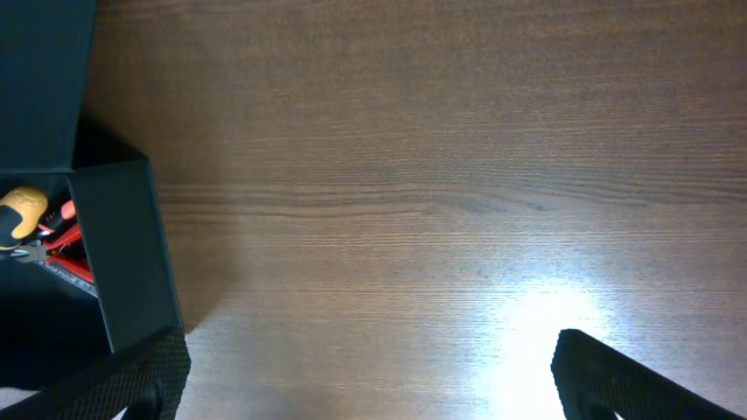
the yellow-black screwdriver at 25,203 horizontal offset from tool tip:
29.9 cm to the left
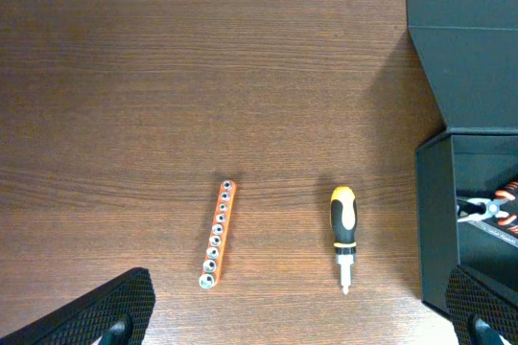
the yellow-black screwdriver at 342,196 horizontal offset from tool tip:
4.5 cm to the right
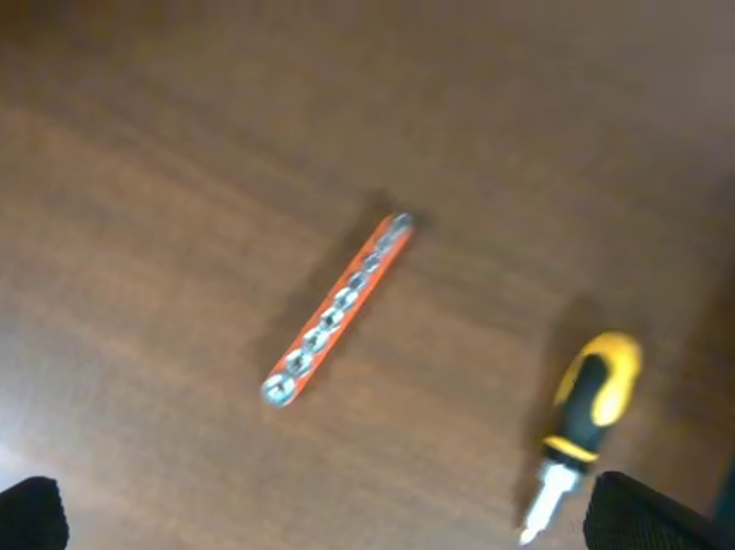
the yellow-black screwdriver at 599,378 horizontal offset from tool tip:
13.7 cm to the right
